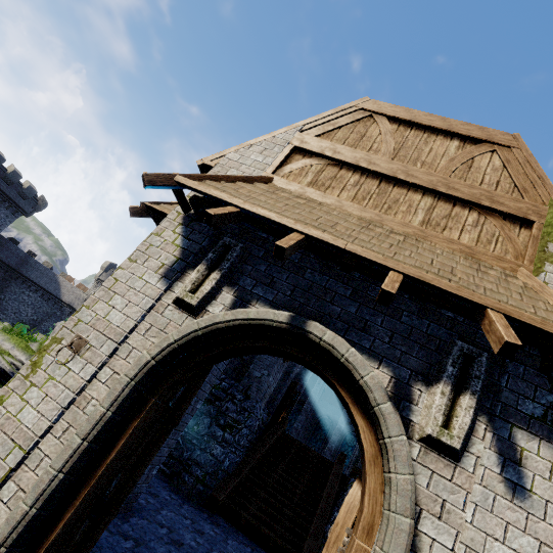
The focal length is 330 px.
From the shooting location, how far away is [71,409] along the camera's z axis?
164 inches

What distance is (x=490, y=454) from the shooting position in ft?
11.1

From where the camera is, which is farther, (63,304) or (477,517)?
(63,304)

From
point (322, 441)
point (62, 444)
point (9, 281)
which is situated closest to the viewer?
point (62, 444)

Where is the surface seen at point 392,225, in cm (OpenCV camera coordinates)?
(183, -81, 507)

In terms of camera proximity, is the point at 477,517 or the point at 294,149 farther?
the point at 294,149

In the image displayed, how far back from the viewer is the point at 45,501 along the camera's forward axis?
3.52 meters

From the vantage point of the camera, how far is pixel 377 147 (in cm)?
617

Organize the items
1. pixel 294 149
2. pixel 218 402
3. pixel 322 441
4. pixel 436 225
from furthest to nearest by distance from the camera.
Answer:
pixel 322 441 > pixel 218 402 > pixel 294 149 > pixel 436 225

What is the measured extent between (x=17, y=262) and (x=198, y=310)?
55.7 m

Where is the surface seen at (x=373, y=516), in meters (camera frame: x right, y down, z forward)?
(1.00, 2.47, 3.30)

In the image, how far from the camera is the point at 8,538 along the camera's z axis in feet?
11.0

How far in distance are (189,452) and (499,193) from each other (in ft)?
36.7

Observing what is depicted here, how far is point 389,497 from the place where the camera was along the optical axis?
3.21m

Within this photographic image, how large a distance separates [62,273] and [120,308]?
58.0 metres

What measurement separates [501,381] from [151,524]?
716 centimetres

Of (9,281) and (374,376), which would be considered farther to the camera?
(9,281)

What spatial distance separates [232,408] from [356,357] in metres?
8.98

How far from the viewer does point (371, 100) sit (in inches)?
268

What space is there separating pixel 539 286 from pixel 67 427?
20.1 ft

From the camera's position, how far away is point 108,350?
4.48m

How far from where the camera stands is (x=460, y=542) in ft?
10.1

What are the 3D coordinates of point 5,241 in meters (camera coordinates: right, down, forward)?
(-36.61, -4.73, 46.08)
